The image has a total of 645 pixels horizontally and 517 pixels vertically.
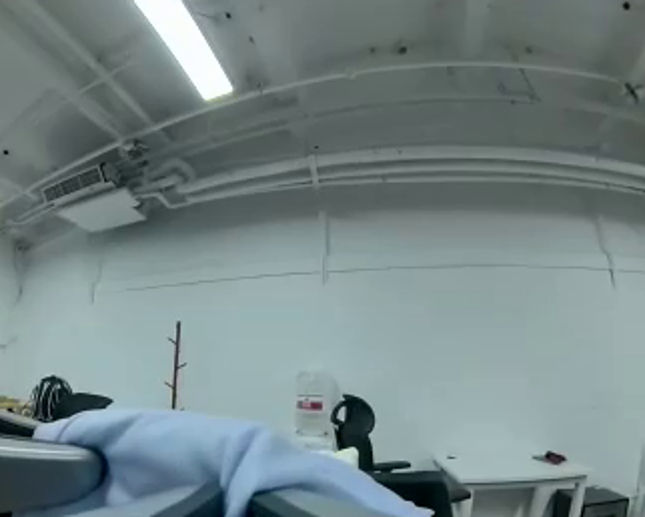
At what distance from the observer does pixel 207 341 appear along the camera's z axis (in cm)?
226.0

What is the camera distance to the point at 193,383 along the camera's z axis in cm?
212.3

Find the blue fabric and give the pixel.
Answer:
(181, 461)

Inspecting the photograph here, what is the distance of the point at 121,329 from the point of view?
93.90 inches

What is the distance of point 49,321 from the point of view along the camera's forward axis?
2530mm

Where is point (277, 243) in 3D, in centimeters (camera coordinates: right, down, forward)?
(-37.0, -13.1, 254.9)

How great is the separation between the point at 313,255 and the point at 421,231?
2.842ft

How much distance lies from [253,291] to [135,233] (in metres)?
1.561

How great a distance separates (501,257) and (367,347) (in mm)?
1243

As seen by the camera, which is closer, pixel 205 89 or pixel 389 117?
pixel 205 89

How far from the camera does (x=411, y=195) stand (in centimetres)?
259.6

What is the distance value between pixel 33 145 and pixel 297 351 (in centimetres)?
320.2

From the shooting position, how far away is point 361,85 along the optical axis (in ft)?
8.132

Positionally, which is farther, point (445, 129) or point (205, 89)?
point (445, 129)

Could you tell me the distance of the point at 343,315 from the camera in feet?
7.384

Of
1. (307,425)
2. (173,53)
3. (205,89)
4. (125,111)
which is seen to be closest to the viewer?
(173,53)

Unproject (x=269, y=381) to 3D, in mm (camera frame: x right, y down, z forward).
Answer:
(-370, 910, 2091)

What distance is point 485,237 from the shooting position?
2383mm
